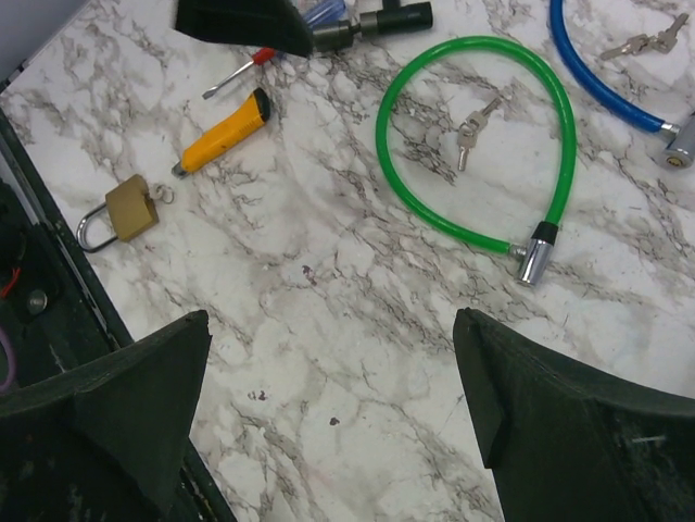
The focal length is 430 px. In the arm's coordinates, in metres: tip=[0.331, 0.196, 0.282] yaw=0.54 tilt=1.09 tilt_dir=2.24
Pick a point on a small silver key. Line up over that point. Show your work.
Small silver key: pixel (637, 44)
Going straight down, the gripper lands at: (413, 340)
Error right in the picture ≈ 0.223 m
Error up in the picture ≈ 0.269 m
Picture right, in the arm's axes = (cos(yaw), sin(yaw)) = (cos(0.54), sin(0.54)) = (0.858, 0.514)
Picture up, in the arm's axes = (-sin(yaw), cos(yaw)) = (-0.514, 0.858)
Move = error right × picture right + error up × picture up = 0.223 × (0.858, 0.514) + 0.269 × (-0.514, 0.858) = (0.053, 0.345) m
Target = tip + move = (0.331, 0.196) + (0.053, 0.345) = (0.384, 0.541) m
Length of the move = √(0.053² + 0.345²) = 0.349 m
Lined up to begin with (within 0.02 m)? 0.349 ≥ 0.02, so no
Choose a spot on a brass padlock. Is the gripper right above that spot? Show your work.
Brass padlock: pixel (128, 203)
Going straight down, the gripper lands at: (413, 340)
Error right in the picture ≈ -0.325 m
Error up in the picture ≈ 0.164 m
Picture right, in the arm's axes = (cos(yaw), sin(yaw)) = (cos(0.54), sin(0.54)) = (0.858, 0.514)
Picture up, in the arm's axes = (-sin(yaw), cos(yaw)) = (-0.514, 0.858)
Move = error right × picture right + error up × picture up = -0.325 × (0.858, 0.514) + 0.164 × (-0.514, 0.858) = (-0.363, -0.026) m
Target = tip + move = (0.331, 0.196) + (-0.363, -0.026) = (-0.032, 0.170) m
Length of the move = √((-0.363)² + (-0.026)²) = 0.364 m
Lined up (within 0.02 m)? 0.364 ≥ 0.02, so no
